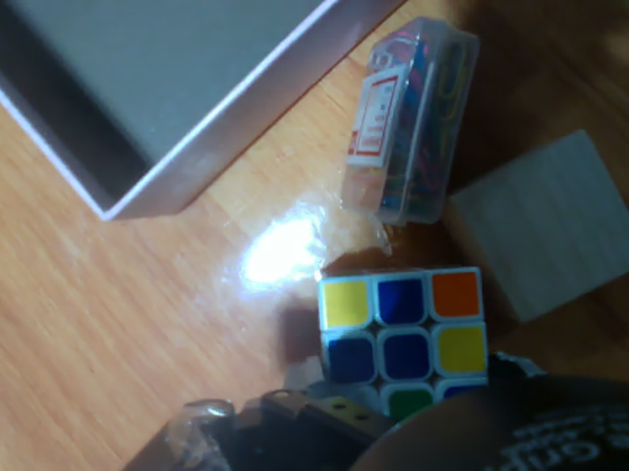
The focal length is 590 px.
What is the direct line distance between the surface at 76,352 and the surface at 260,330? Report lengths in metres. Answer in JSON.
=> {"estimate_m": 0.085}
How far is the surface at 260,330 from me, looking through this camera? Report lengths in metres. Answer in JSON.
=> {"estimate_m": 0.261}
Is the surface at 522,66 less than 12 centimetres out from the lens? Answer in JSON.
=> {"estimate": false}
